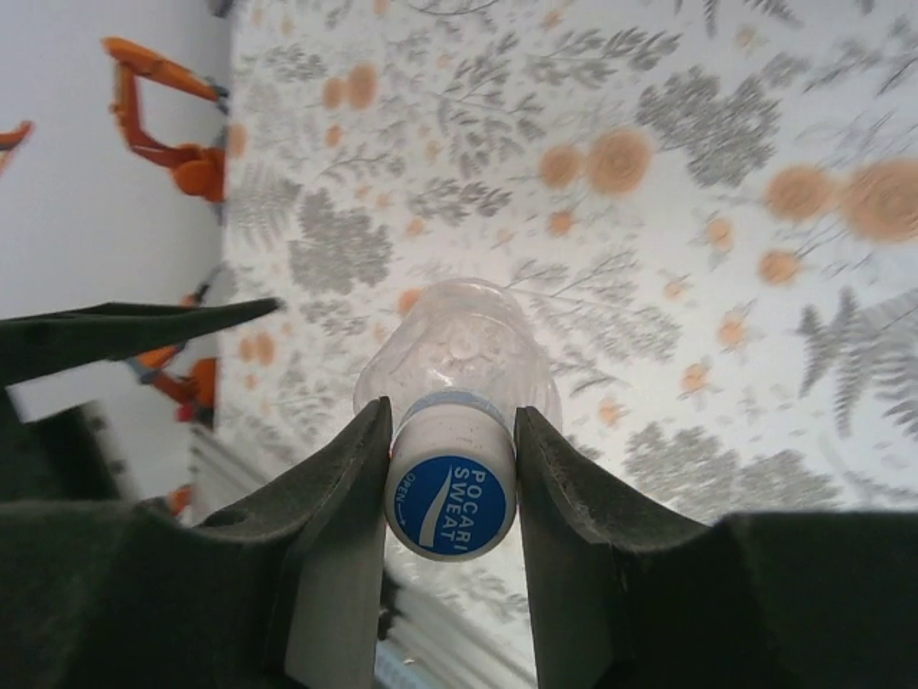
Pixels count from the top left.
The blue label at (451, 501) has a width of 2.4 cm.
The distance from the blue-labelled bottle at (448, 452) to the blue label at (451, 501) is 1.1 cm.
